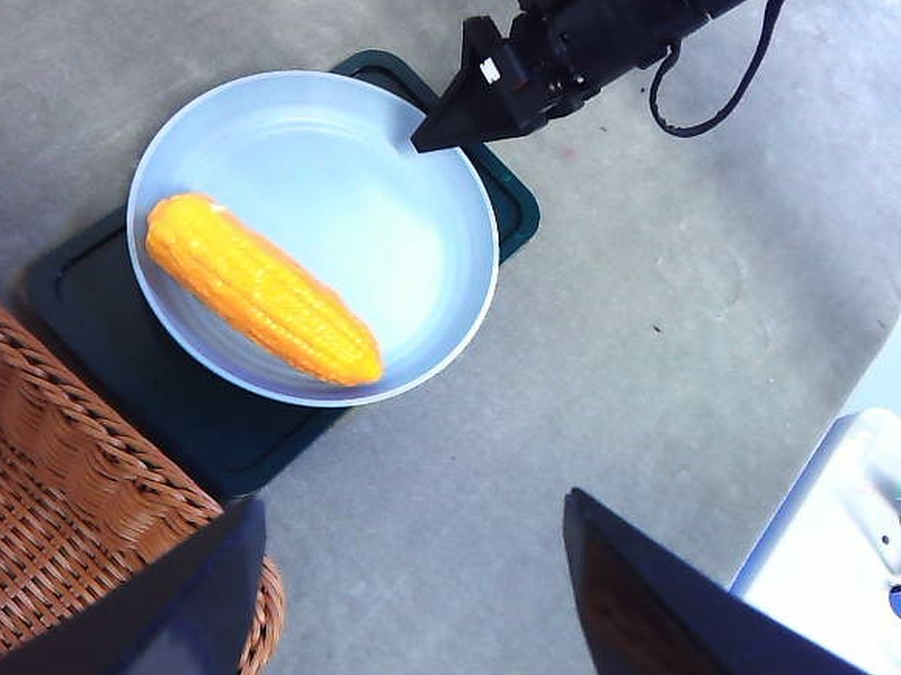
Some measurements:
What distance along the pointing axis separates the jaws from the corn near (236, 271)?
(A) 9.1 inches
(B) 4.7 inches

(A)

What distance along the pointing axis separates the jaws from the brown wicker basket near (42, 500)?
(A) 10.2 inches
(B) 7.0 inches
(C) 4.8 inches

(B)

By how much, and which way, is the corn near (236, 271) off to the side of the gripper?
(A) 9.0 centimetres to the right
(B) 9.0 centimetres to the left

(B)

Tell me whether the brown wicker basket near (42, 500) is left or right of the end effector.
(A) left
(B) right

(A)

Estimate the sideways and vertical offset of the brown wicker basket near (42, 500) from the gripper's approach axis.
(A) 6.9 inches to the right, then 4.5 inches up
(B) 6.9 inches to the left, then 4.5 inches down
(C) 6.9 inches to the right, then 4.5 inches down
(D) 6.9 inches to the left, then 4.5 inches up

(B)

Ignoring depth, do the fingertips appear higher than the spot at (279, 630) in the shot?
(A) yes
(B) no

(A)

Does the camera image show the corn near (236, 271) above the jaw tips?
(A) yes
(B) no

(A)

